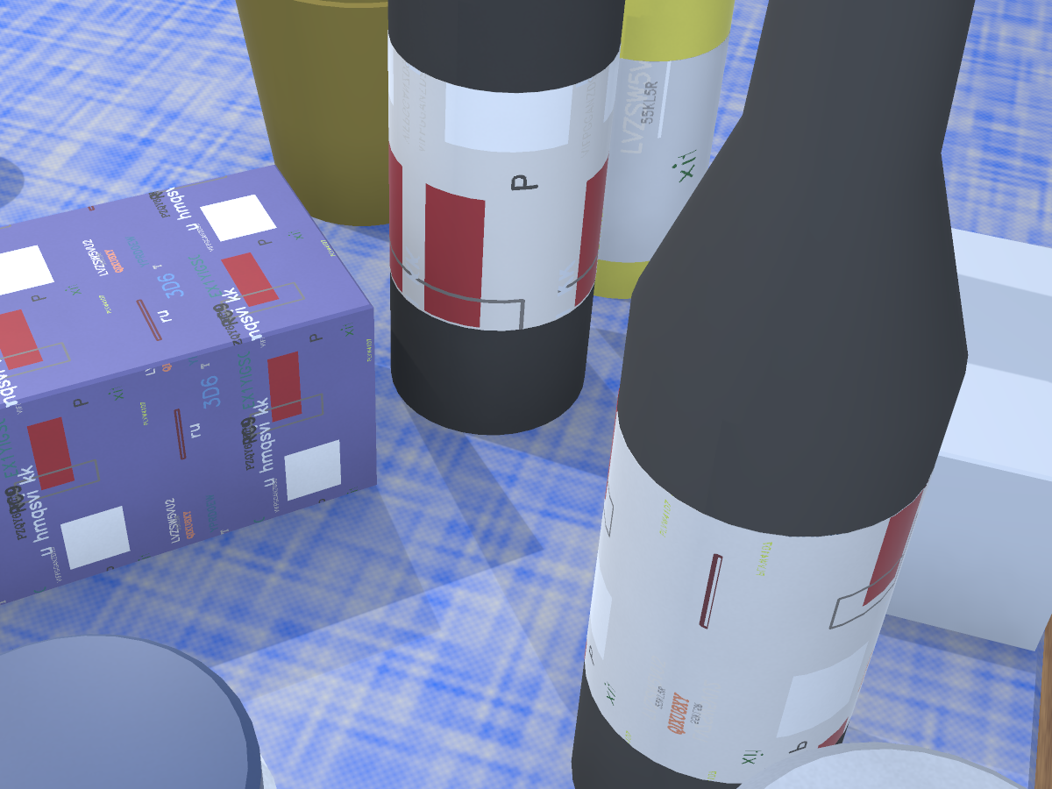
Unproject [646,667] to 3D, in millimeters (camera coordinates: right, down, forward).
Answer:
(24, 54, 297)

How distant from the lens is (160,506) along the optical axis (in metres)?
0.388

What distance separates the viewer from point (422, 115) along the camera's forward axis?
37.7 centimetres

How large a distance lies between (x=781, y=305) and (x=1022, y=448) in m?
0.149

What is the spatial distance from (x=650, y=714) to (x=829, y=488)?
7.6 centimetres

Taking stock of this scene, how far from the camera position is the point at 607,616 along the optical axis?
0.995 ft

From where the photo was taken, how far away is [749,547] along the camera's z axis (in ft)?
0.862

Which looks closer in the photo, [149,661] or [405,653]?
[149,661]

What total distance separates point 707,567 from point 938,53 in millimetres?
100

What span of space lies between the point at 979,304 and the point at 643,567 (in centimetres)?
16.5

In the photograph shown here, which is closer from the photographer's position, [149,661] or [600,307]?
[149,661]

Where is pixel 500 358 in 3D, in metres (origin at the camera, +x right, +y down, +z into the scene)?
(-0.007, -0.010, 0.421)

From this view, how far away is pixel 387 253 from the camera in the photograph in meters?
0.504

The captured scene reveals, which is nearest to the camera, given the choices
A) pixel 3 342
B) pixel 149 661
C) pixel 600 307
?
pixel 149 661

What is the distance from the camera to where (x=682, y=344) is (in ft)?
0.818

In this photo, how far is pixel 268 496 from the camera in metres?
0.404

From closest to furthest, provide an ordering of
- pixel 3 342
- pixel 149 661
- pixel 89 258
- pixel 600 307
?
pixel 149 661, pixel 3 342, pixel 89 258, pixel 600 307

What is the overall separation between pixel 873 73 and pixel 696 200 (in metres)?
0.043

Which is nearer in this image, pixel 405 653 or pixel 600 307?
pixel 405 653

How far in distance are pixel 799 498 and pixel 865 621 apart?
4.6cm

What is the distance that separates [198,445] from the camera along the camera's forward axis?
1.249 feet

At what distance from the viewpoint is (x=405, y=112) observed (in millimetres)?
382

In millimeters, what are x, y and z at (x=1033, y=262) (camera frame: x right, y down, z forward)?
(141, -37, 417)
